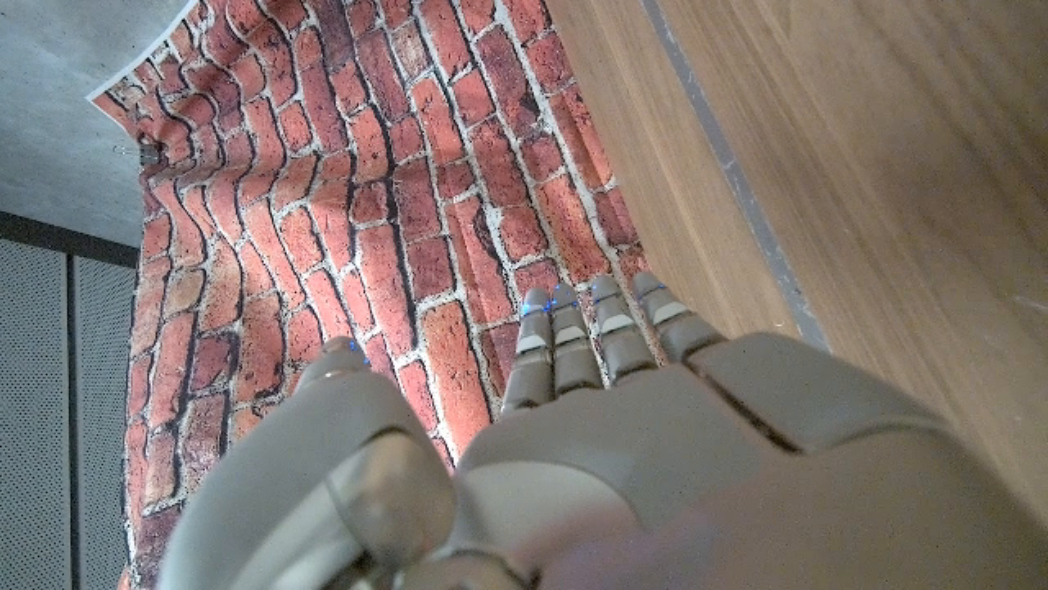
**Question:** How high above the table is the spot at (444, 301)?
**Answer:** 0.27 m.

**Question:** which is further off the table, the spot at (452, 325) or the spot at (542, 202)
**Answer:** The spot at (452, 325).

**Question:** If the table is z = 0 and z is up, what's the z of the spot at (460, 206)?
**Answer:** 0.22 m.

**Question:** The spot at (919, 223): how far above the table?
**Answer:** 0.00 m.

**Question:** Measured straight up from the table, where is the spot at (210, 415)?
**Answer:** 0.65 m.

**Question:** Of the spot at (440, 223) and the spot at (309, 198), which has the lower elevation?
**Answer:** The spot at (440, 223).

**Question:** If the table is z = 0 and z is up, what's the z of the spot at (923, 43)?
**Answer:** 0.00 m.

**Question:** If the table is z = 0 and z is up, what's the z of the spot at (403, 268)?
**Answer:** 0.32 m.

